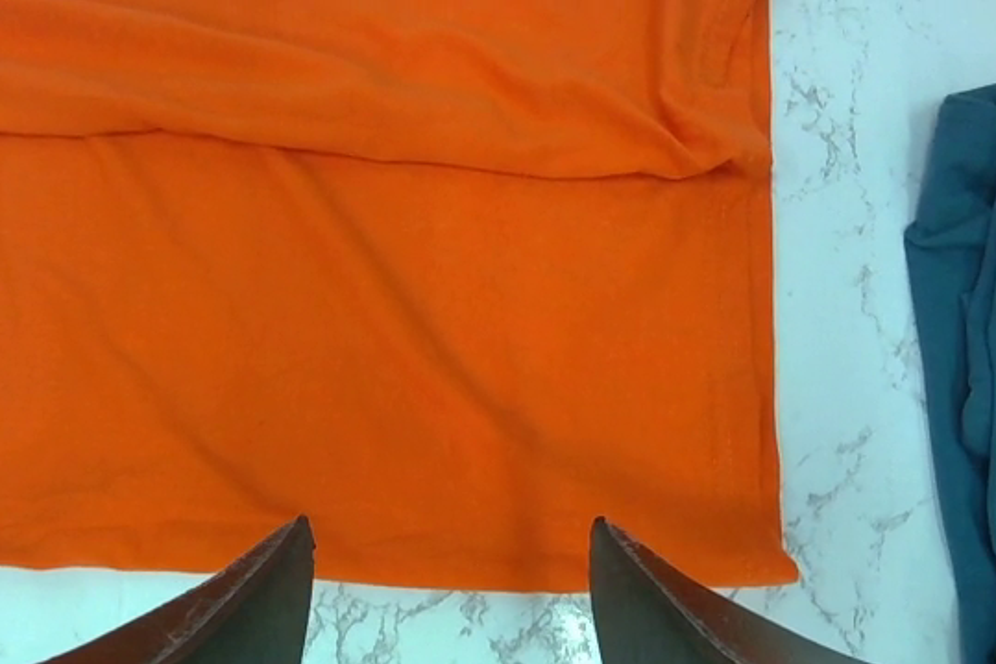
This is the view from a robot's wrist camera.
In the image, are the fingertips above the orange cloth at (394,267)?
no
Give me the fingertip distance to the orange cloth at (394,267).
approximately 18.7 cm
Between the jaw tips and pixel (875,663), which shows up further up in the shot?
the jaw tips
